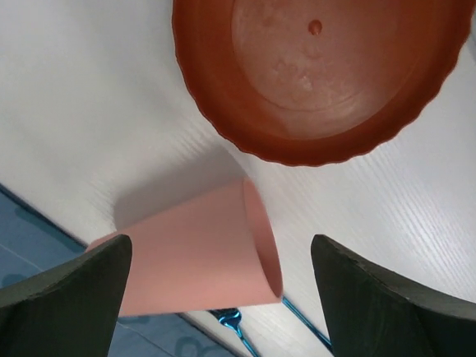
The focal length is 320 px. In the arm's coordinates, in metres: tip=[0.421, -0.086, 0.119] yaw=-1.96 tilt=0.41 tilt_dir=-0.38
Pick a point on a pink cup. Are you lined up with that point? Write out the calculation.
Pink cup: at (205, 253)
Where the gripper would land: (222, 161)
Error right in the picture ≈ -0.009 m
Error up in the picture ≈ -0.031 m
Picture right, in the arm's axes = (cos(yaw), sin(yaw)) = (cos(-1.96), sin(-1.96)) = (-0.379, -0.925)
Picture up, in the arm's axes = (-sin(yaw), cos(yaw)) = (0.925, -0.379)
Move = error right × picture right + error up × picture up = -0.009 × (-0.379, -0.925) + (-0.031) × (0.925, -0.379) = (-0.025, 0.020) m
Target = tip + move = (0.421, -0.086) + (-0.025, 0.020) = (0.396, -0.066) m
Length of the move = √((-0.025)² + 0.020²) = 0.032 m
Lined up (within 0.02 m)? 0.032 ≥ 0.02, so no
